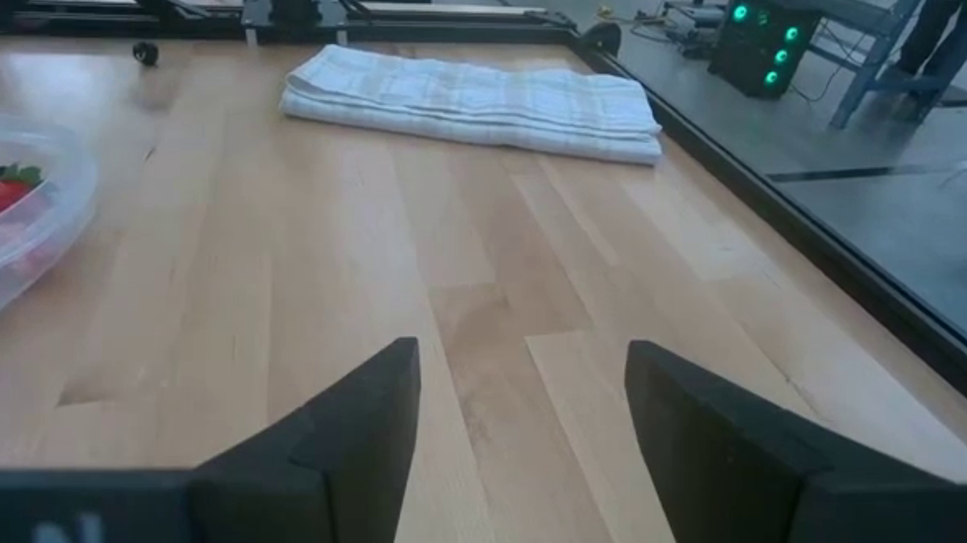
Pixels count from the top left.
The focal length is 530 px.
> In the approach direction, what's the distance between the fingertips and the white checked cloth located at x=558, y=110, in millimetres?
440 millimetres
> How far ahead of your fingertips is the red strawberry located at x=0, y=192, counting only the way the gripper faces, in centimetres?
20.2 centimetres
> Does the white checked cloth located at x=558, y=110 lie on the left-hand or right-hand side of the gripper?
right
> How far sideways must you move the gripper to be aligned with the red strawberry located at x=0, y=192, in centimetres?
27.5 centimetres left
